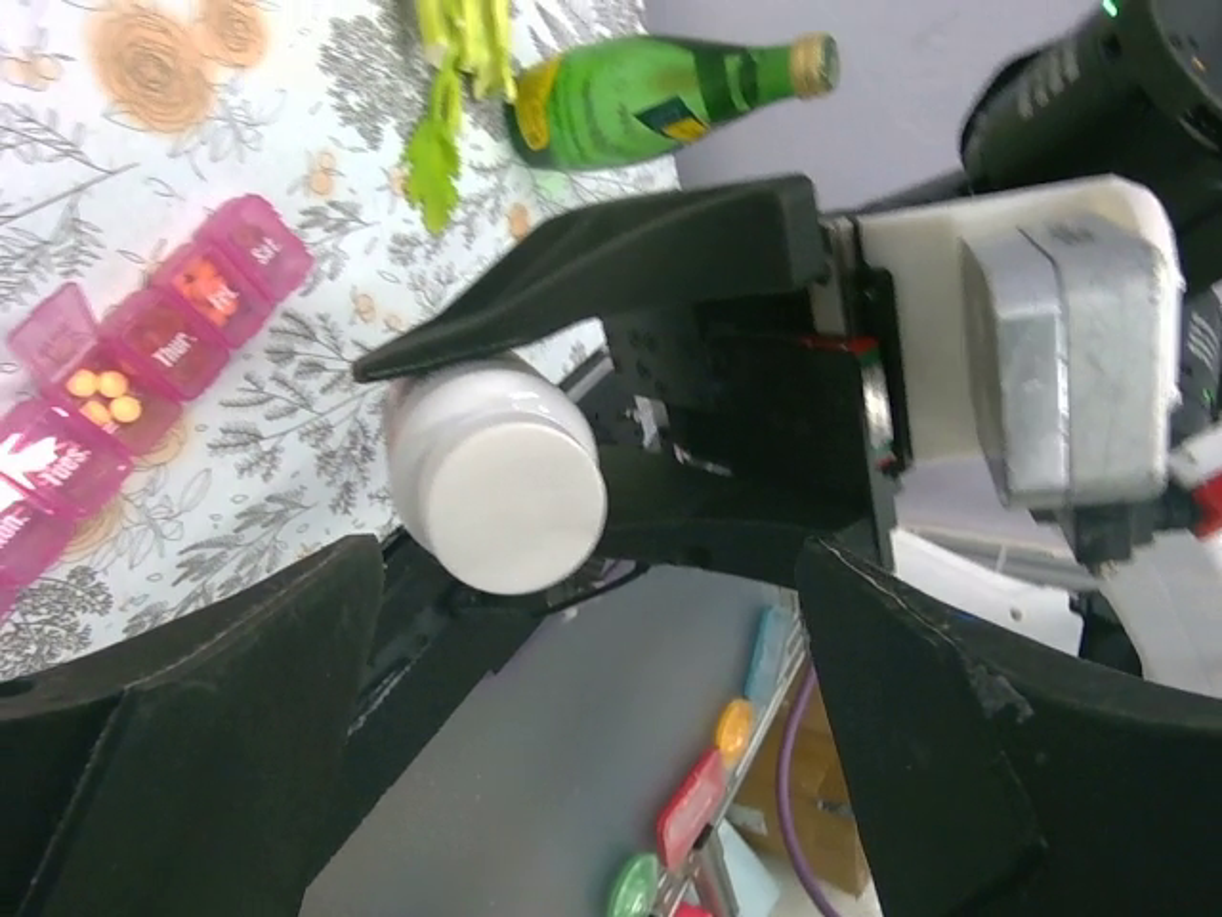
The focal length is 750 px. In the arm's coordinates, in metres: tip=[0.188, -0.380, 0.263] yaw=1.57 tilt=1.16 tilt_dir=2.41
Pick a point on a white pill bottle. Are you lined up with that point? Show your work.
White pill bottle: at (499, 488)
Where the gripper would land if it went straight down: (515, 543)
Gap right in the picture ≈ -0.004 m
Gap up in the picture ≈ 0.013 m
Picture right, in the arm's axes = (cos(yaw), sin(yaw)) = (cos(1.57), sin(1.57)) = (0.001, 1.000)
Picture up, in the arm's axes = (-sin(yaw), cos(yaw)) = (-1.000, 0.001)
Move = gap right × picture right + gap up × picture up = -0.004 × (0.001, 1.000) + 0.013 × (-1.000, 0.001) = (-0.013, -0.004) m
Target = tip + move = (0.188, -0.380) + (-0.013, -0.004) = (0.175, -0.384) m
Distance to move = √((-0.013)² + (-0.004)²) = 0.014 m
Lined up (within 0.02 m)? 0.014 < 0.02, so yes
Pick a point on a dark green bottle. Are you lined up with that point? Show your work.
Dark green bottle: at (613, 104)
Where the gripper would land if it went straight down: (515, 543)
Gap right in the picture ≈ 0.233 m
Gap up in the picture ≈ 0.179 m
Picture right, in the arm's axes = (cos(yaw), sin(yaw)) = (cos(1.57), sin(1.57)) = (0.001, 1.000)
Picture up, in the arm's axes = (-sin(yaw), cos(yaw)) = (-1.000, 0.001)
Move = gap right × picture right + gap up × picture up = 0.233 × (0.001, 1.000) + 0.179 × (-1.000, 0.001) = (-0.179, 0.233) m
Target = tip + move = (0.188, -0.380) + (-0.179, 0.233) = (0.009, -0.147) m
Distance to move = √((-0.179)² + 0.233²) = 0.294 m
Lined up (within 0.02 m)? 0.294 ≥ 0.02, so no
